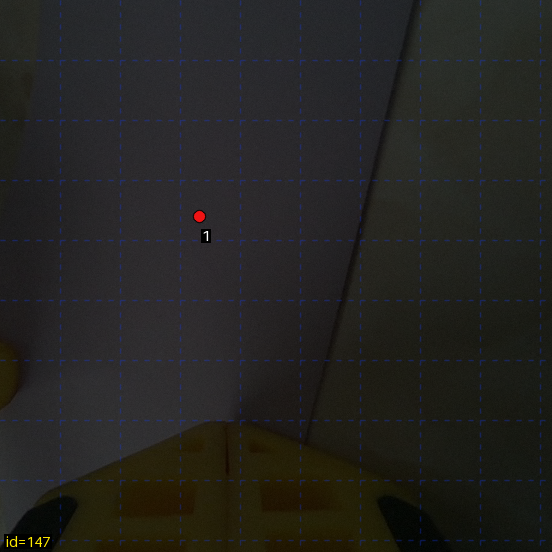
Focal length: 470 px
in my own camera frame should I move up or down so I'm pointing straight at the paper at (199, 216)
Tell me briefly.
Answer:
I'd say up.
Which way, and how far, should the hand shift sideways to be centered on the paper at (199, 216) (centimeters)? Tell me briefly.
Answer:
My estimate is 0.5 cm left.
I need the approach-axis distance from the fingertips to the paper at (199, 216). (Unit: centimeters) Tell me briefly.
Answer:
Close to 1.9 cm.
